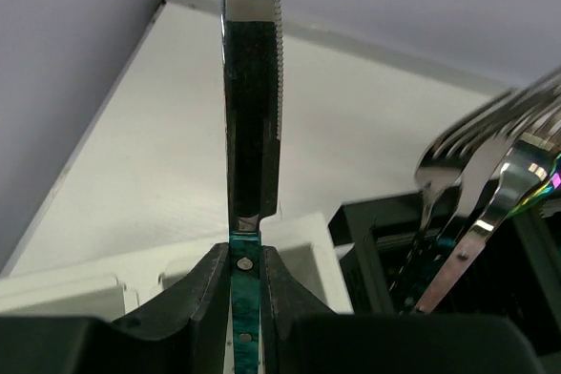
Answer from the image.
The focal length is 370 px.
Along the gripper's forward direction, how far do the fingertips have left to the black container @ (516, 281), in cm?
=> Approx. 1.3 centimeters.
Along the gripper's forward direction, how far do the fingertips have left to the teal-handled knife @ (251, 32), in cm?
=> Approx. 1.7 centimeters.
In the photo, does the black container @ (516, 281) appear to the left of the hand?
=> nope
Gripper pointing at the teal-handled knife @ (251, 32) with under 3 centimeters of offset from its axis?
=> nope
